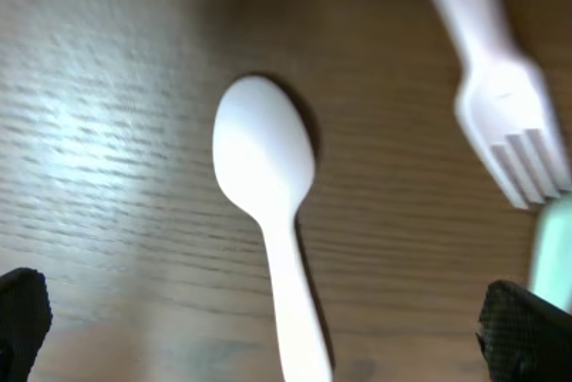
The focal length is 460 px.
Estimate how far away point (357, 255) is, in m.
0.19
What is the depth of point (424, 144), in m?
0.16
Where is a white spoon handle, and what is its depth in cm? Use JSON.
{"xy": [300, 341], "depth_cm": 20.9}
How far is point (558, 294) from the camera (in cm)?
19.1
